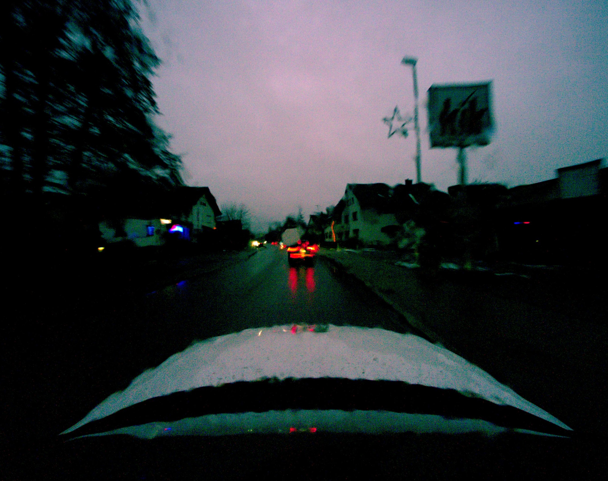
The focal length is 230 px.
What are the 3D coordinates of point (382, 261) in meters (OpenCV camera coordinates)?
(4.55, 1.35, 13.97)

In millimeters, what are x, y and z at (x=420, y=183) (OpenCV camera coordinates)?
(4396, -2162, 8890)

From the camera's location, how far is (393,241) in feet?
118

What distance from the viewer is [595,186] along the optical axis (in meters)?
10.2

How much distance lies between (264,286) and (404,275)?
17.0 ft

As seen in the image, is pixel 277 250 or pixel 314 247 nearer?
pixel 314 247

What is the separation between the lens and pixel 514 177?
13.3 m

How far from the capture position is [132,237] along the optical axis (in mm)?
26429

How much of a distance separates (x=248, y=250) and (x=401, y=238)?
95.8ft

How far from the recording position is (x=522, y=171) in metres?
12.9

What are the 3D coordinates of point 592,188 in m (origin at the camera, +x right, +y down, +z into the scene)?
(12.92, -2.27, 10.34)

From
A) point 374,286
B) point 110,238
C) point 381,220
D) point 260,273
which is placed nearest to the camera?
point 374,286

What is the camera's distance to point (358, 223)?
36892mm

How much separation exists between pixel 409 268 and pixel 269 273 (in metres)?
6.50

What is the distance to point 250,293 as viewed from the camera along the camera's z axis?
6869 mm

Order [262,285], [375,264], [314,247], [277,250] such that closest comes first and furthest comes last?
1. [262,285]
2. [375,264]
3. [314,247]
4. [277,250]

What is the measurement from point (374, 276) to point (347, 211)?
34351 mm

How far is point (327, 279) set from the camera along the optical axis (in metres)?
8.91

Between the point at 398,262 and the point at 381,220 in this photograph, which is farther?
the point at 381,220

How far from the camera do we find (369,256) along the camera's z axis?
18.1 m

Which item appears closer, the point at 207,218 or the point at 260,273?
the point at 260,273

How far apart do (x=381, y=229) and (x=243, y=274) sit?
2880 centimetres

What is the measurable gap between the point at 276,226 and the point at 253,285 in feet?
103
